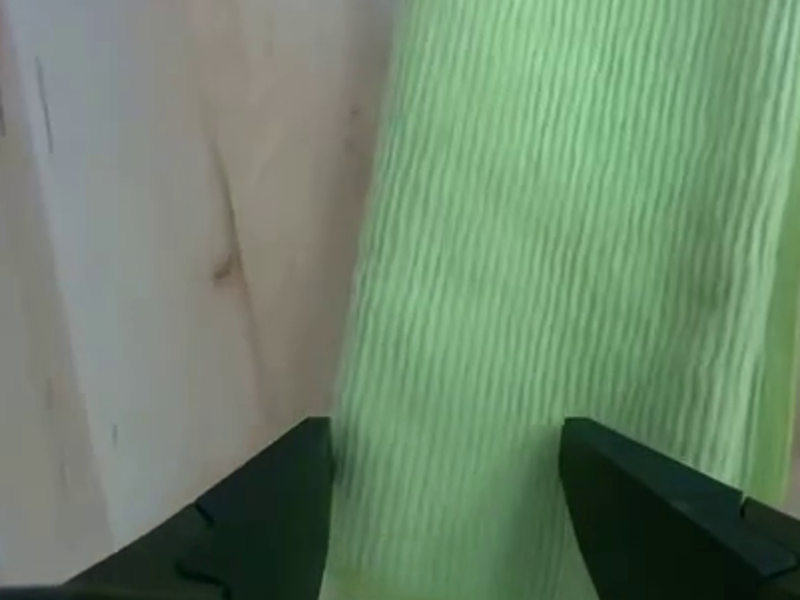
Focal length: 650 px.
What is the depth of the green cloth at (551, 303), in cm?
11.6
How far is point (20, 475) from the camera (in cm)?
14.9
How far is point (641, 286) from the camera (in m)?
0.12
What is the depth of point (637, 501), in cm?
8.2
